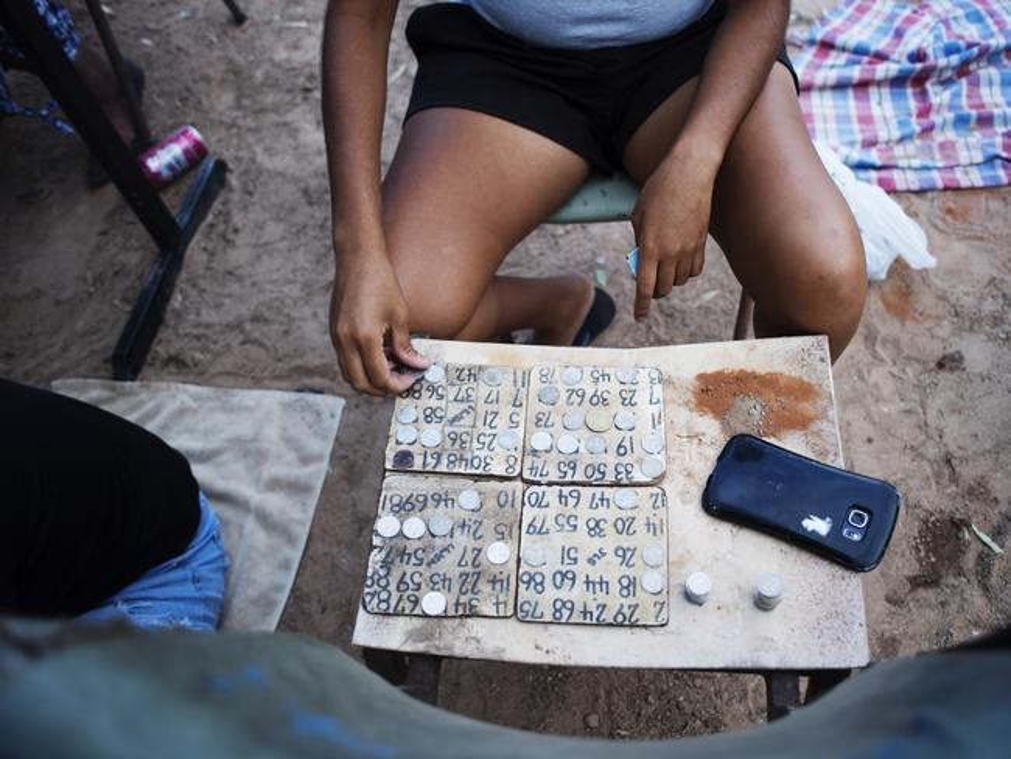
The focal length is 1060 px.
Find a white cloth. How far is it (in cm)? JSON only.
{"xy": [240, 473], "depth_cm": 126.4}
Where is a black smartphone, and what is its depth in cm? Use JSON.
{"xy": [803, 501], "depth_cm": 85.0}
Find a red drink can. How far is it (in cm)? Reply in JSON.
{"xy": [173, 156], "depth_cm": 154.2}
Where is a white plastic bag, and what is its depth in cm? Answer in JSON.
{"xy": [878, 221], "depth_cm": 131.3}
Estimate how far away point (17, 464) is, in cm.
85.1
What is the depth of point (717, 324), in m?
1.35
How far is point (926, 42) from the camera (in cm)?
151.4
